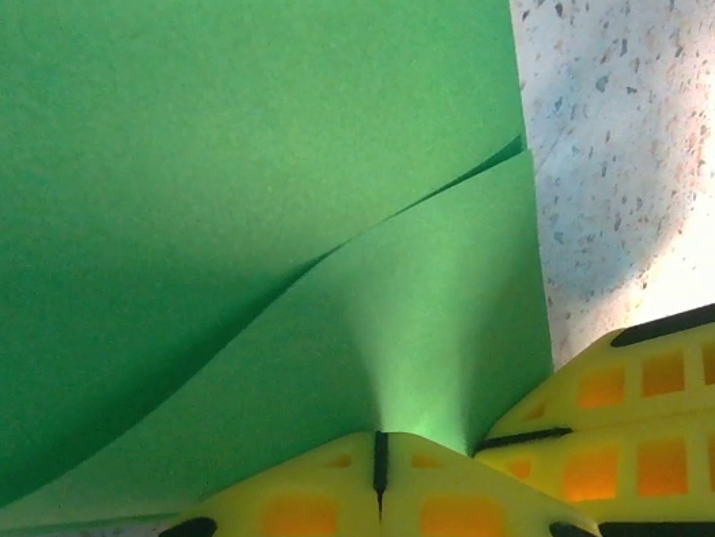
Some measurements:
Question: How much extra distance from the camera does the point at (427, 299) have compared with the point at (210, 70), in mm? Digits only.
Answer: 28

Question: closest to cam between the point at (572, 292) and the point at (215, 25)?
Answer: point at (215, 25)

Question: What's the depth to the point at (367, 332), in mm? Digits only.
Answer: 84

